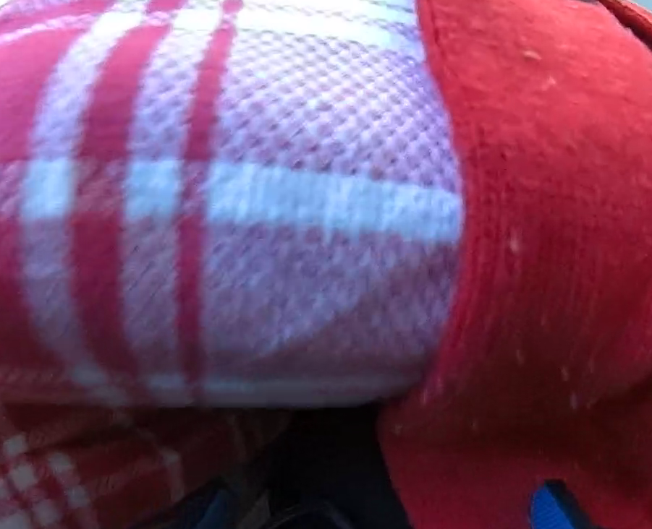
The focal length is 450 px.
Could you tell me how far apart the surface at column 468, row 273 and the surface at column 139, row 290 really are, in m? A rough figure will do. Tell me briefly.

Somewhere around 0.05 metres.

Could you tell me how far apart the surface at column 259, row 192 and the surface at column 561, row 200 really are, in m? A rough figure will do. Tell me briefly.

Somewhere around 0.05 metres.

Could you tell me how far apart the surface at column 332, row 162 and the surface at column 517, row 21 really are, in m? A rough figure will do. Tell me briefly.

Somewhere around 0.06 metres.

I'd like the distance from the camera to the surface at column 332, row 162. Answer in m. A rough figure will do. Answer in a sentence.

Its depth is about 0.07 metres.

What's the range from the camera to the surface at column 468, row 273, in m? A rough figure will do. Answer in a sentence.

It's 0.07 metres away.

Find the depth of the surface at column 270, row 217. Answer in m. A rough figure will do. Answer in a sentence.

The depth is 0.07 metres.

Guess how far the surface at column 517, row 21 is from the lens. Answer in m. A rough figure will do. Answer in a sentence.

It's about 0.09 metres away.

